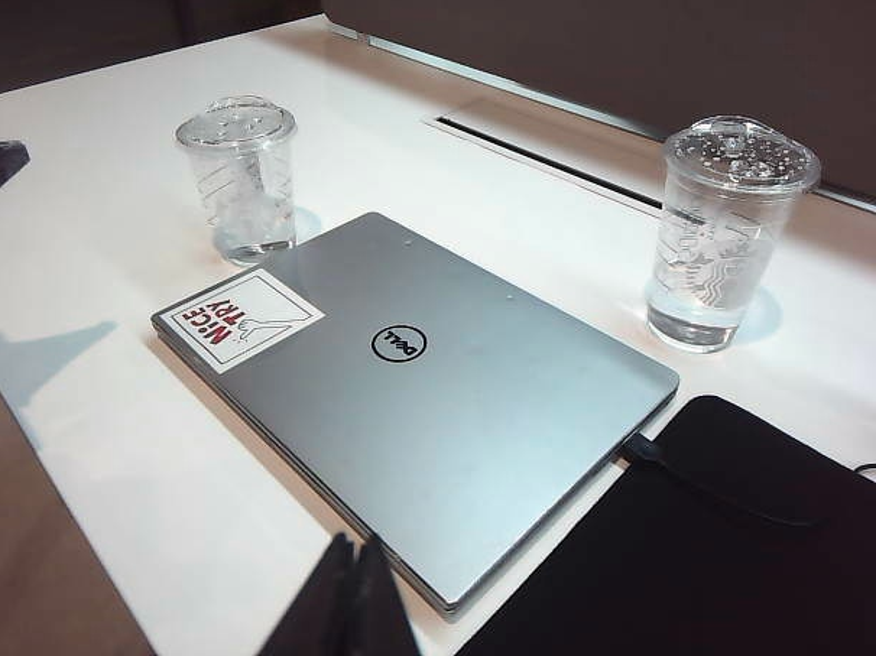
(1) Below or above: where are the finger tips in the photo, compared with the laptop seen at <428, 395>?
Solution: In the photo, the finger tips are below the laptop seen at <428, 395>.
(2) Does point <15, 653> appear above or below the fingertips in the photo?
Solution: Point <15, 653> appears below the fingertips in the photo.
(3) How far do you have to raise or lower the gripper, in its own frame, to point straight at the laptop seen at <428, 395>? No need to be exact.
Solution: Move the gripper 0.20 m down.
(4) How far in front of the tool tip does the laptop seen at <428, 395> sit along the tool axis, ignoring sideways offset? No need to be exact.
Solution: 0.28 m along the approach axis.
